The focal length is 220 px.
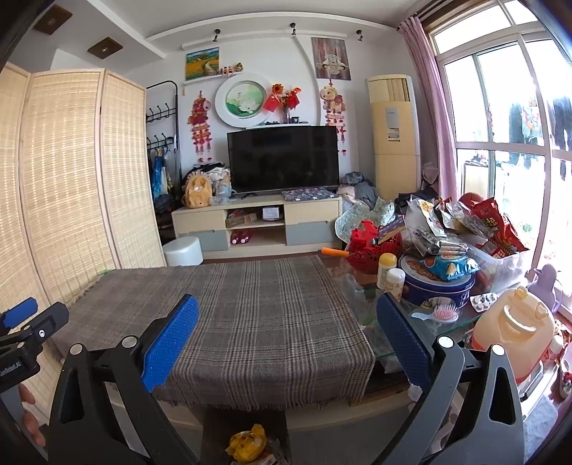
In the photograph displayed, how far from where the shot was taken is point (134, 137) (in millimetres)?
1056

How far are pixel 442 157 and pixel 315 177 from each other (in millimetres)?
1255

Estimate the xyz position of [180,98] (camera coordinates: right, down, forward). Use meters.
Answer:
(-1.171, -1.523, 1.904)

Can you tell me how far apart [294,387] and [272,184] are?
1.941 m

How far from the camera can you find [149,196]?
128.7 centimetres

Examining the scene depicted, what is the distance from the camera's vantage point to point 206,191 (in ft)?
5.970

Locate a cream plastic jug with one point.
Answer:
(515,322)

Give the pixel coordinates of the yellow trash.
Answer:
(248, 444)

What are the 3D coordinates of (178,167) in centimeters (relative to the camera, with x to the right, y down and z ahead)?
(-114.5, -71.9, 206.9)

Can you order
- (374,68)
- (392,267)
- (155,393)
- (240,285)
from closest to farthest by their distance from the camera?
(155,393) → (392,267) → (240,285) → (374,68)

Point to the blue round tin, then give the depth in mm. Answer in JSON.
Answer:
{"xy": [436, 290], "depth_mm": 435}

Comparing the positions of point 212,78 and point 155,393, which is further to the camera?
point 212,78

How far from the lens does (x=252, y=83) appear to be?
1.928 metres

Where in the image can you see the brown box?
[279,429]

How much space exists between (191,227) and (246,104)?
4.539 ft

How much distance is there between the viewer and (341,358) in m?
0.366

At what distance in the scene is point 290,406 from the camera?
38.6 centimetres

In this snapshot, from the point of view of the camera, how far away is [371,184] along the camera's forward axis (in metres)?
2.113

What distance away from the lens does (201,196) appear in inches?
70.58

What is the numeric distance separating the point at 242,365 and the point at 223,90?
8.031 ft

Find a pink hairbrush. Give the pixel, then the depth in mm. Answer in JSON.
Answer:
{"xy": [445, 315], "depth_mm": 396}

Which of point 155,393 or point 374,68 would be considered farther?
point 374,68
